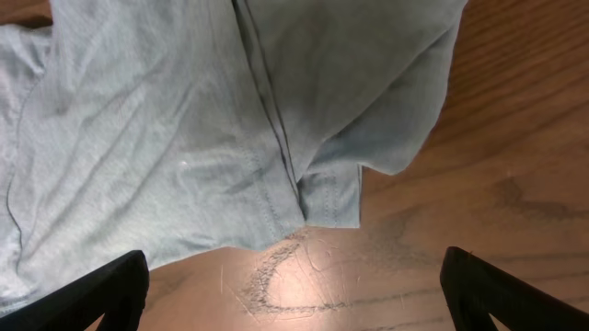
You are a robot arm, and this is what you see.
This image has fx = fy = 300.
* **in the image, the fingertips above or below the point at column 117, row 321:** above
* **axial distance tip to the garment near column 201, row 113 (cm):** 11
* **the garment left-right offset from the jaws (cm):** left 6
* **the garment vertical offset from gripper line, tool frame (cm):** up 2
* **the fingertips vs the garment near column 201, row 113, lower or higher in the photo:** lower
